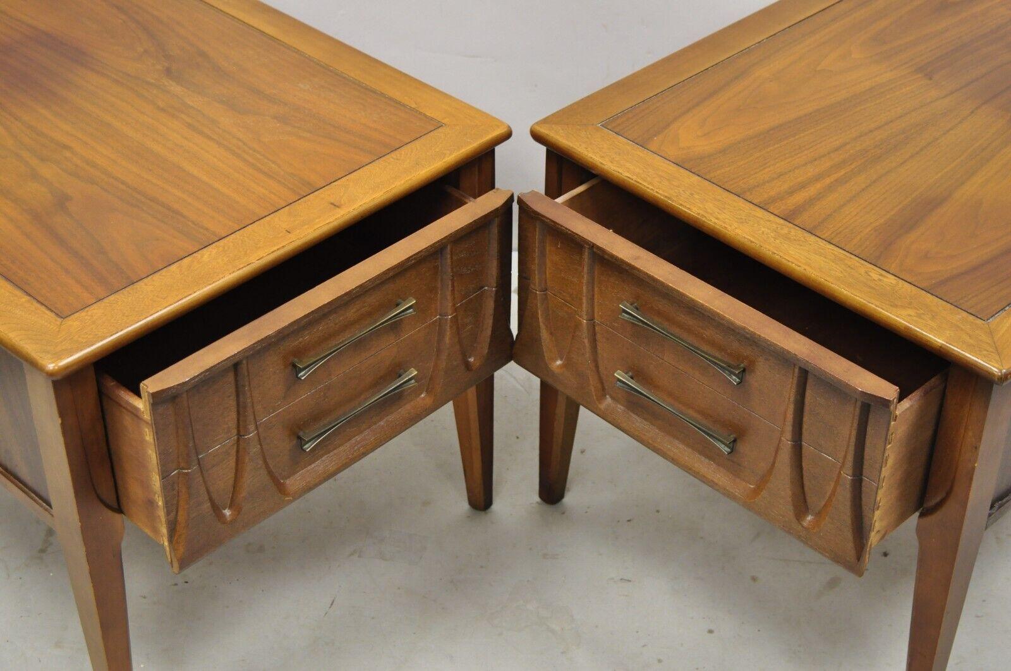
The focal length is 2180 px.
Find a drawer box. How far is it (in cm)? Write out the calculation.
Location: (726, 366)
Opposite edges: (520, 232), (920, 490)
Size in the image = √((920 − 520)² + (490 − 232)²) = 476 px
Real size ≈ 38.5 cm
Depth = focal length × real size ÷ size in the image = 2180 × 38.5 ÷ 476 = 176.3 cm
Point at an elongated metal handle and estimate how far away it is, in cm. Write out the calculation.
Location: (694, 349)
Opposite edges: (619, 306), (743, 378)
Size in the image = √((743 − 619)² + (378 − 306)²) = 143 px
Real size ≈ 11.4 cm
Depth = focal length × real size ÷ size in the image = 2180 × 11.4 ÷ 143 = 173.8 cm
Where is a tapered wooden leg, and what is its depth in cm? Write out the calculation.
Location: (476, 441)
Opposite edges: (476, 384), (478, 509)
Size in the image = √((478 − 476)² + (509 − 384)²) = 125 px
Real size ≈ 11.8 cm
Depth = focal length × real size ÷ size in the image = 2180 × 11.8 ÷ 125 = 205.8 cm
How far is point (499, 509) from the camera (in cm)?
213.6
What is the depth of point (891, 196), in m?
1.785
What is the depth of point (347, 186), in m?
1.790
